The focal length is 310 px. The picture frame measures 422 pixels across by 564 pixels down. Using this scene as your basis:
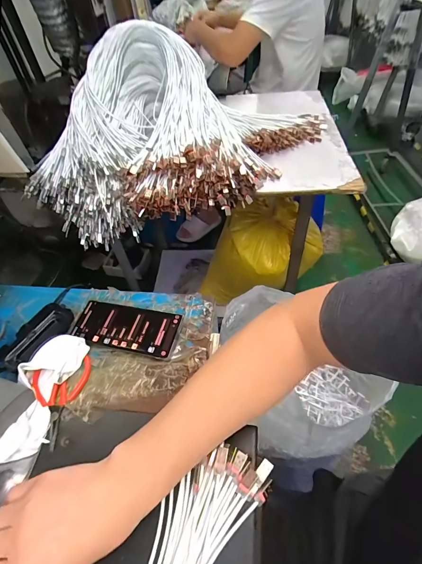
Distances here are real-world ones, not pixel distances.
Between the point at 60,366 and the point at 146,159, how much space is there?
1.522ft

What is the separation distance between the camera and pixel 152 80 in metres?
0.856

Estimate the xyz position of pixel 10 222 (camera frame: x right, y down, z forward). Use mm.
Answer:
(-997, -294, 1535)

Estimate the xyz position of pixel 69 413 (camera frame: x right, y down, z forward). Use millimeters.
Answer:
(-181, 169, 396)

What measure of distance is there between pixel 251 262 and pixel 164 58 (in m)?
0.601

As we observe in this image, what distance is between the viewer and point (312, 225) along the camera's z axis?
1060mm

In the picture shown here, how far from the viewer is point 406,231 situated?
1.334m

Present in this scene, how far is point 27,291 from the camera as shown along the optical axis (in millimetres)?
529

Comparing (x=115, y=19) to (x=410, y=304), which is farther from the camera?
(x=115, y=19)

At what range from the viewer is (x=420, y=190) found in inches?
70.43

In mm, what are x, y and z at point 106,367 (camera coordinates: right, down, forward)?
(-145, 120, 430)

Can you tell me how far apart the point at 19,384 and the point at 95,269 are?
146.1 centimetres

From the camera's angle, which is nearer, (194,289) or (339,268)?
(194,289)

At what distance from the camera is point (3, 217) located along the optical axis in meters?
1.464

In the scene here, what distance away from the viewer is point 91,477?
28.7 centimetres

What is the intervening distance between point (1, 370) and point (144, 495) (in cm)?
27.1

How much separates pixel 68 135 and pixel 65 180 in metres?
0.114

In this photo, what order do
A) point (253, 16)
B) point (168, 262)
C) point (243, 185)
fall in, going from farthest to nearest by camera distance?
1. point (168, 262)
2. point (253, 16)
3. point (243, 185)

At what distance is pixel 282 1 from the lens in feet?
3.219

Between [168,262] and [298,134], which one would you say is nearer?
[298,134]

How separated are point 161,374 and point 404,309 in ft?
0.988

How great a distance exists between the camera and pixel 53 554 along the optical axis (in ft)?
0.839

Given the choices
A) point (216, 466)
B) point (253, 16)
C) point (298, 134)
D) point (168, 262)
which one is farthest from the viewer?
point (168, 262)
